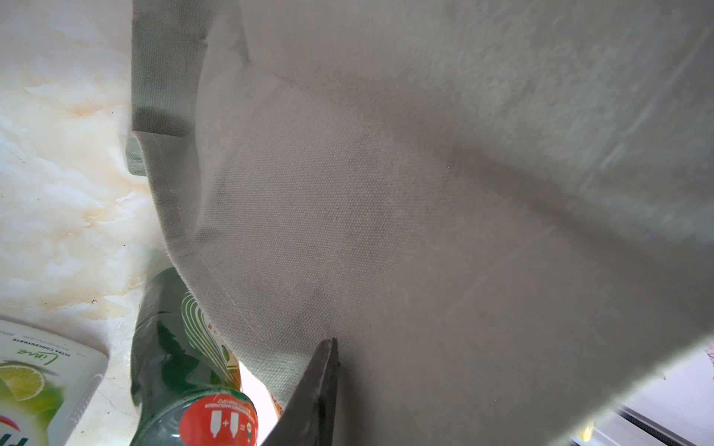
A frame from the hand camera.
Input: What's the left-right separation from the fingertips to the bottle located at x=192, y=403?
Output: left: 3.0 in
